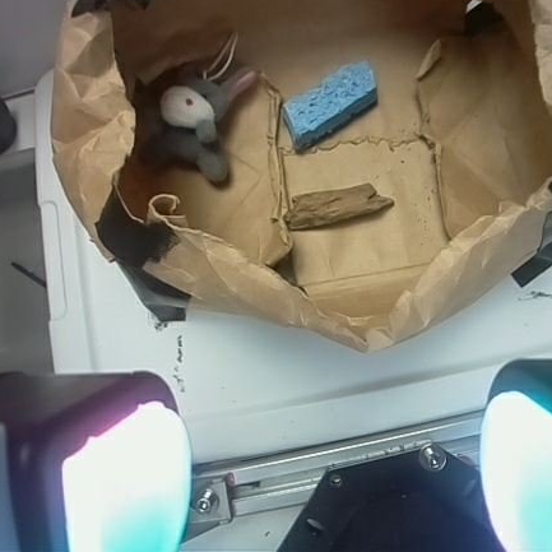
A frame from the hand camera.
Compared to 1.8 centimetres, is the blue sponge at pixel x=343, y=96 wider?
Yes
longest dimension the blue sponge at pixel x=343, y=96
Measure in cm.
6.6 centimetres
